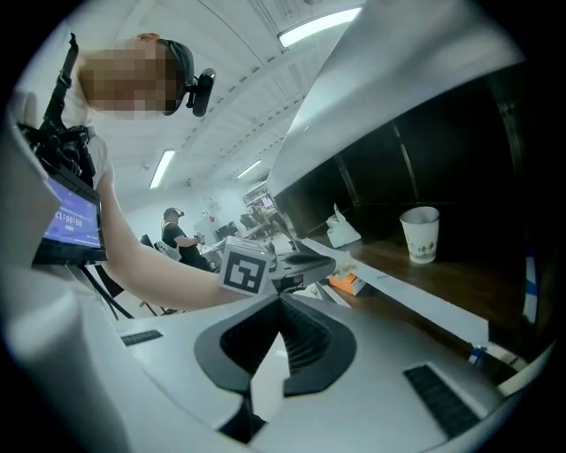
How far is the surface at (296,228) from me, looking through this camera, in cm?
It's roughly 61.0 centimetres from the lens.
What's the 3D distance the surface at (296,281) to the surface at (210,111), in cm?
~250.5 centimetres
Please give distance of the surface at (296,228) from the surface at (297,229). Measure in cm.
Somewhere around 0.6 centimetres.
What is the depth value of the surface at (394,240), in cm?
Maybe 26.9 centimetres.
